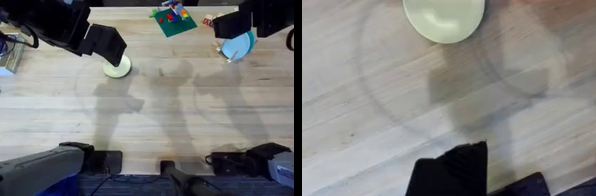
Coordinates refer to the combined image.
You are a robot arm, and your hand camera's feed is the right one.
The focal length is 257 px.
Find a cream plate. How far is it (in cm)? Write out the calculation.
Location: (444, 17)
Endpoints: (410, 22), (480, 22)
Size in pixels = 480 - 410 = 70 px
Physical size ≈ 10.2 cm
Depth = focal length * physical size / size in pixels = 257 * 10.2 / 70 = 37.4 cm
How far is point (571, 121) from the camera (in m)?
0.476
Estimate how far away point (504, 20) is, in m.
0.395
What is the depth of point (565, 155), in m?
0.501
